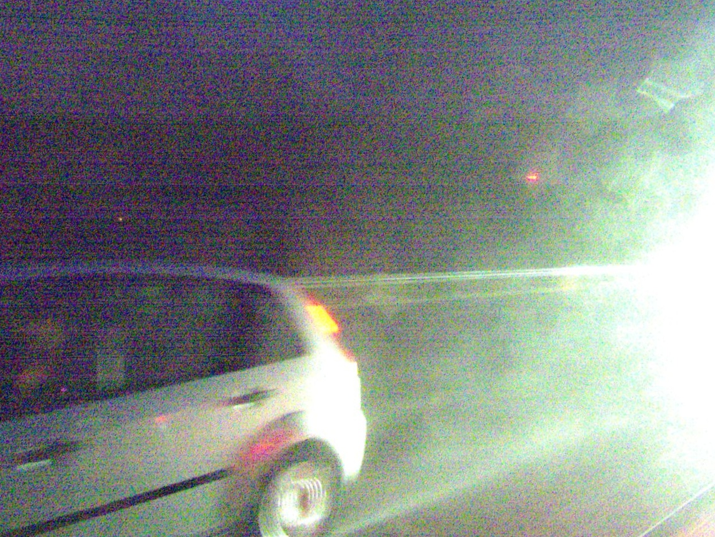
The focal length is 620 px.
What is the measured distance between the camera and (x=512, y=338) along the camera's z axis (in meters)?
10.5

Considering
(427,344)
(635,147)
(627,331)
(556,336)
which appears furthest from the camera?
(635,147)

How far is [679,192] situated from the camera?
194 feet

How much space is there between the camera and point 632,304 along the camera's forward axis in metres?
17.0

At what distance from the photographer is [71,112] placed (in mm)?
16378

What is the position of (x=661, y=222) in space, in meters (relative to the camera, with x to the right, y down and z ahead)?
(21.69, -3.19, 46.16)

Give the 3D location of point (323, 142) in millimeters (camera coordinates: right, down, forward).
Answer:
(-1573, -5626, 28546)

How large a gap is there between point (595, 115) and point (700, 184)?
2388cm

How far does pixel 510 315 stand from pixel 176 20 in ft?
43.7

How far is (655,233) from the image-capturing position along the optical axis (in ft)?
149

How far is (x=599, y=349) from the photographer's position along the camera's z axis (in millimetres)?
9417

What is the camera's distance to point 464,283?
23730mm

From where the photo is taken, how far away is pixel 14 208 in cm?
1550

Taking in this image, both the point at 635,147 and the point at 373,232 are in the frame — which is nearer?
the point at 373,232

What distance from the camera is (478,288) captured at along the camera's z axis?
21.7 metres

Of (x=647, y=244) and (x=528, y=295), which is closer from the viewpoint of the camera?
(x=528, y=295)

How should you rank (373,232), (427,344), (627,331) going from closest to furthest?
(427,344), (627,331), (373,232)

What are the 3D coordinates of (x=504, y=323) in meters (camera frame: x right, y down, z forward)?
(2.86, 1.02, 12.49)

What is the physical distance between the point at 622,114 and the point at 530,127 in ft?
25.7

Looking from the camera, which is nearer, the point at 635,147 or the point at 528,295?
the point at 528,295

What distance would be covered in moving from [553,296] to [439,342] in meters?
10.4

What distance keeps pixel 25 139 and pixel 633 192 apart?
43.5 metres

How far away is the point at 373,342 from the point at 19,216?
10.9 metres
